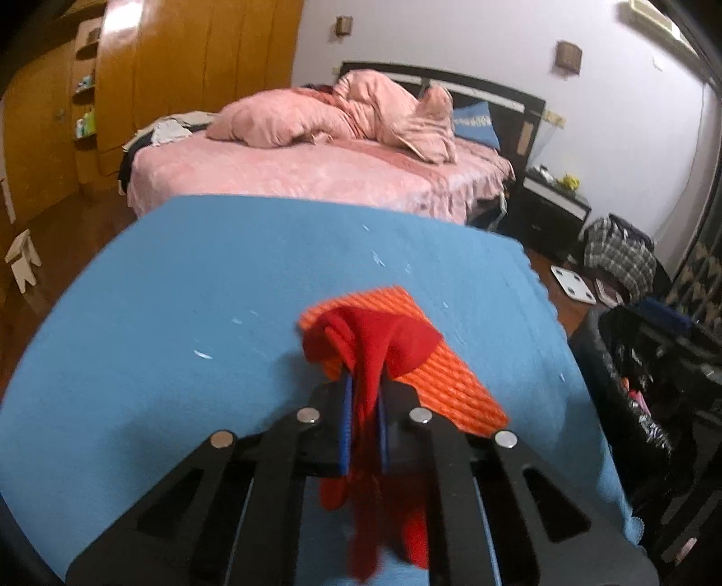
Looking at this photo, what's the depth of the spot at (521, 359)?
21.5 centimeters
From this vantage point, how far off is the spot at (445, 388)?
17.3 centimeters
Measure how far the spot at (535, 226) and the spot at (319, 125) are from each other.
146.0 centimeters
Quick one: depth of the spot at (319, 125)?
86.3 centimeters
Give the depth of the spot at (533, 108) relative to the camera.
137.9 centimeters
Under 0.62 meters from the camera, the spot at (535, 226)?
no
